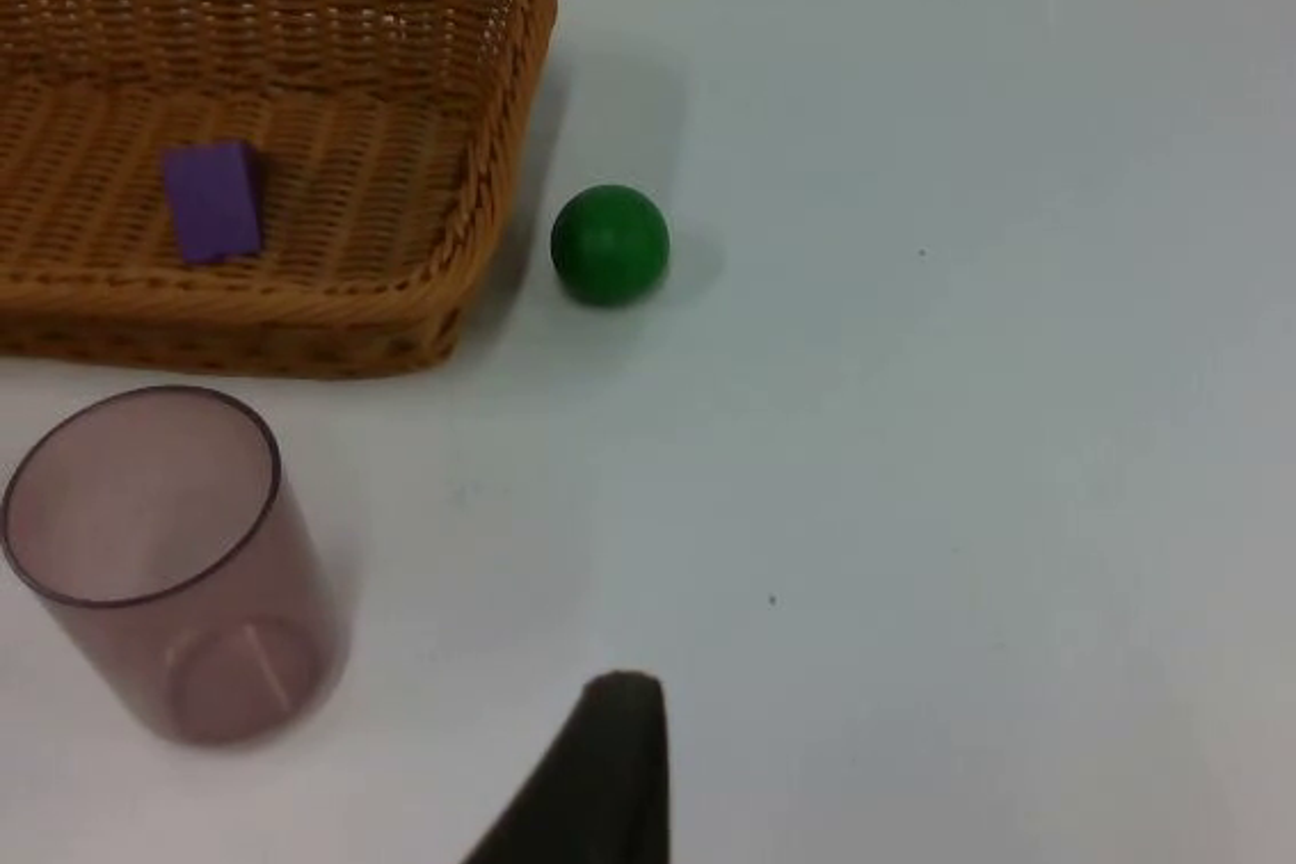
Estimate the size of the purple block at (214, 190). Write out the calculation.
Actual size ≈ 4.3 cm
Edge pixels: (208, 145), (224, 260)
Apparent size = √((224 − 208)² + (260 − 145)²) = 116 px
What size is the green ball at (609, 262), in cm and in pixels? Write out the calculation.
Actual size ≈ 4.5 cm
Edge pixels: (609, 186), (609, 307)
Apparent size = 307 − 186 = 121 px
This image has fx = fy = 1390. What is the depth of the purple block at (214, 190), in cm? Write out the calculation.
Distance from the camera = focal length × actual size ÷ apparent size = 1390 × 4.3 ÷ 116 = 51.5 cm
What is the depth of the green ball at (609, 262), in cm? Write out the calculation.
Distance from the camera = focal length × actual size ÷ apparent size = 1390 × 4.5 ÷ 121 = 51.7 cm
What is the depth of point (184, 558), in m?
0.415
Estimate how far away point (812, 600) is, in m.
0.445
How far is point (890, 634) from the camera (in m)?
0.437
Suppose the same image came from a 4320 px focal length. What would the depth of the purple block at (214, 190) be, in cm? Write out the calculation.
Distance from the camera = focal length × actual size ÷ apparent size = 4320 × 4.3 ÷ 116 = 160.1 cm
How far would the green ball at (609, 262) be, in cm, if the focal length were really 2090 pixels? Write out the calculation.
Distance from the camera = focal length × actual size ÷ apparent size = 2090 × 4.5 ÷ 121 = 77.7 cm
